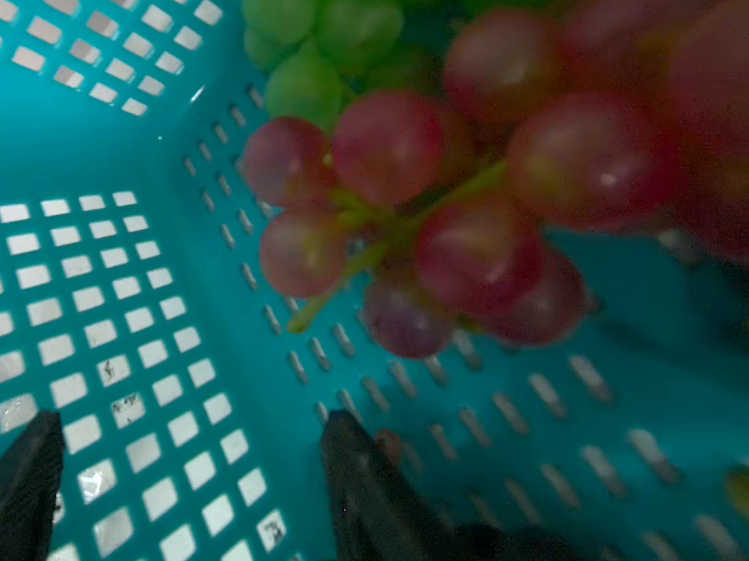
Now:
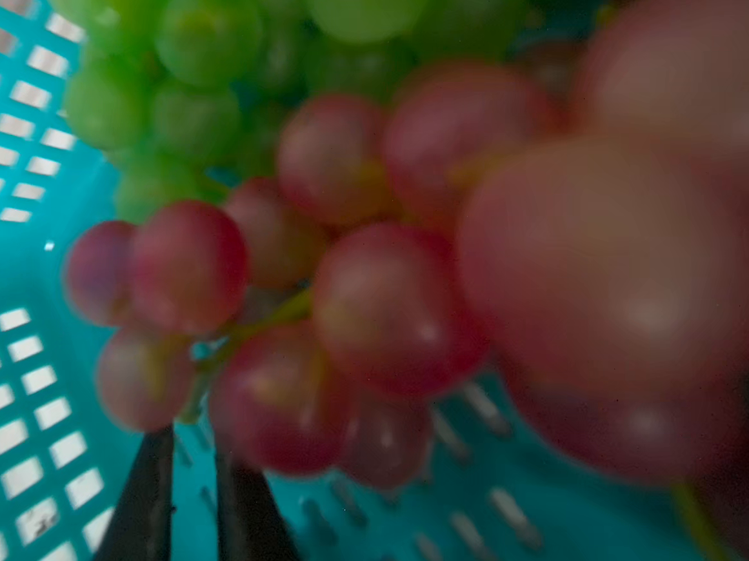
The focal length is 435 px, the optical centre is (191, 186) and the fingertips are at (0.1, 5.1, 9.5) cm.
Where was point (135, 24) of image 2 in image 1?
out of view
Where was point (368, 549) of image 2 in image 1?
[443, 406]
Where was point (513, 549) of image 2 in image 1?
[586, 404]
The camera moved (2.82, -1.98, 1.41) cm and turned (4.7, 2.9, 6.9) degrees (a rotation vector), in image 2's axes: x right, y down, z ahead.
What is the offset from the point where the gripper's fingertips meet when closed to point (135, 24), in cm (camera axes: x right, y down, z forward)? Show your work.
Match in image 1: out of view, so can't triangulate
Estimated depth ~ 7.5 cm
Right of the camera ~ -1.0 cm
Down from the camera ~ -2.6 cm
From the fingertips = (right, down, depth) - fingertips = (-1.0, -2.6, 7.5) - (0.1, 5.1, 9.5) = (-1.1, -7.7, -2.0) cm
Between the fingers? no
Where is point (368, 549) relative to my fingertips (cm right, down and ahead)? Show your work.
Match in image 1: (443, 406)
Lens distortion: small
Corrected for the turn = (443, 406) rotated by (-4.7, -2.9, -6.9) degrees = (451, 414)
Disparity in y = 414 - 549 = -135 px
Pixels from centre = 414 - 186 = 228 px
Depth = (focal length * move down - pixels from centre * move ahead) / disparity = (435 * (-1.98) - 228 * 1.41) / (-135) = (-861.3 - 321.48) / (-135) = -1182.78 / (-135) = 8.8 cm
Right of the camera ~ 3.6 cm
Down from the camera ~ 6.8 cm
From the fingertips = (right, down, depth) - fingertips = (3.6, 6.8, 8.8) - (0.1, 5.1, 9.5) = (3.5, 1.7, -0.7) cm
Between the fingers? maybe
